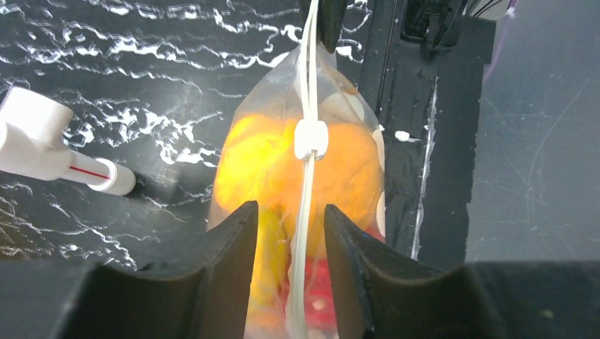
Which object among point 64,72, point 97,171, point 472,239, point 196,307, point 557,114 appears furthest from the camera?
point 64,72

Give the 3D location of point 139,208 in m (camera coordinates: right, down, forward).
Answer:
(-0.182, 0.043, 0.357)

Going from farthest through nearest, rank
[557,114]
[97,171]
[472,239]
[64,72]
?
[64,72] → [557,114] → [472,239] → [97,171]

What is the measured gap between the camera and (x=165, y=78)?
0.392 metres

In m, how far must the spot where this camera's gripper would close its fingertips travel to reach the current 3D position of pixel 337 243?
0.054

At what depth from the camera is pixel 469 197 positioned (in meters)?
0.345

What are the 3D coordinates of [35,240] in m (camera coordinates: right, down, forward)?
(-0.303, 0.080, 0.354)

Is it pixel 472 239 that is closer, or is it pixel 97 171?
pixel 97 171

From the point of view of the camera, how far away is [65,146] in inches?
9.71

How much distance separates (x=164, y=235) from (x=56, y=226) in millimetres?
132

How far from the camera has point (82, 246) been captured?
35.0cm

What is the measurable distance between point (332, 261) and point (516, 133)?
1.187ft

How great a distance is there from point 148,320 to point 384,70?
39.7 cm

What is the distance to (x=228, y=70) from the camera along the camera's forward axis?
391 millimetres

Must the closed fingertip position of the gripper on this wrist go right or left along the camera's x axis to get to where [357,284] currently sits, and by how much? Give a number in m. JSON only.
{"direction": "right", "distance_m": 0.017}

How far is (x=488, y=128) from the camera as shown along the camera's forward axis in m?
0.362

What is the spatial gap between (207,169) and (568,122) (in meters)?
0.433

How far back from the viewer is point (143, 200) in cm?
35.9

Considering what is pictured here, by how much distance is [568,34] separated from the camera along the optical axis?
38.4cm

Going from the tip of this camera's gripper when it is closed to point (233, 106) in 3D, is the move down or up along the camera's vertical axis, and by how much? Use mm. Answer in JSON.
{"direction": "up", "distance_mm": 99}

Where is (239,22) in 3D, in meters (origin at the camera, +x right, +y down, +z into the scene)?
(-0.073, -0.200, 0.406)

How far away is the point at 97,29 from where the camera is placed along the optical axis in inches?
16.24

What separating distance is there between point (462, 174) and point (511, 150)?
2.64 inches

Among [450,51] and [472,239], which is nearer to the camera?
[472,239]

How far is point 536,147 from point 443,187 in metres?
0.123

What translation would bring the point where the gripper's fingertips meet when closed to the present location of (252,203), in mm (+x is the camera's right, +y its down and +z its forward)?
(-17, -3, -8)

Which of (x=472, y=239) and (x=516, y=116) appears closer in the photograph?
(x=472, y=239)
